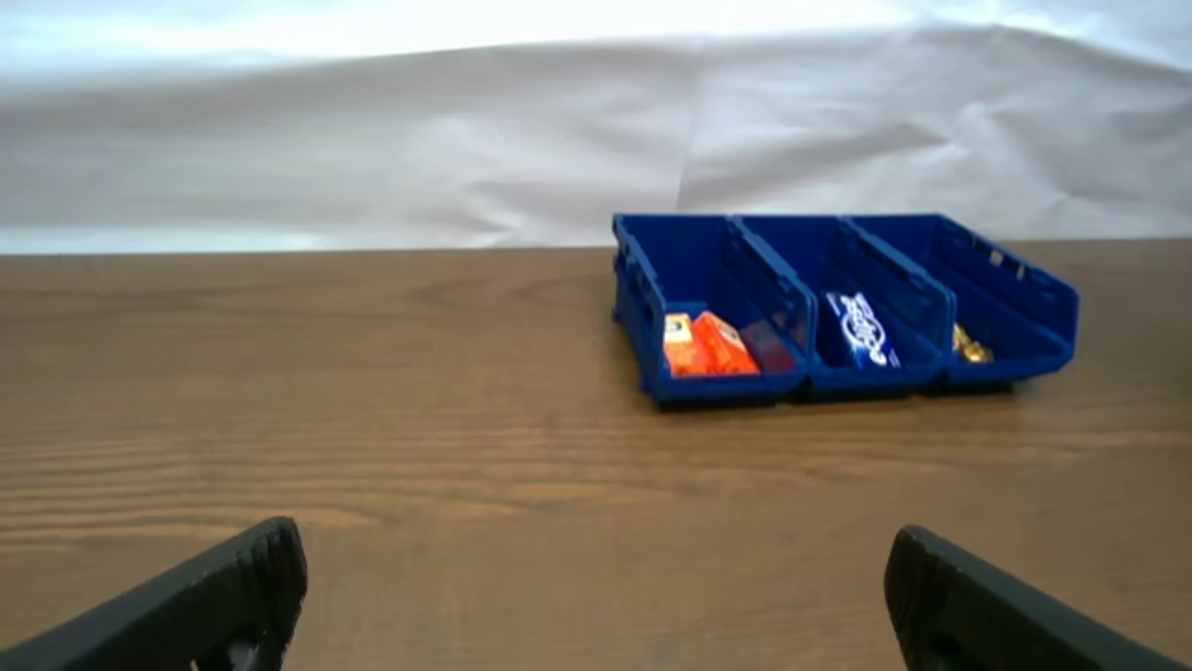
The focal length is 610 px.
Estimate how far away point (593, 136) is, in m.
0.562
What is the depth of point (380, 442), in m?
0.365
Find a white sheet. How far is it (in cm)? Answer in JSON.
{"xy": [284, 123], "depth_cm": 52.4}
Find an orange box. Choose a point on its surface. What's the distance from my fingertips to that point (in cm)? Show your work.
Where the fingertips would meet: pixel (584, 560), depth: about 9.6 cm
Orange box: pixel (731, 360), depth: about 40.7 cm
Ahead = object depth - fingertip depth = 40.7 - 9.6 = 31.1 cm
Right of the fingertips: about 10.0 cm
Down from the fingertips: about -2.0 cm
Total distance = sqrt(ahead^2 + right^2 + down^2) = sqrt(31.1^2 + 10.0^2 + (-2.0)^2) = 32.7 cm
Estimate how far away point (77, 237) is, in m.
0.556
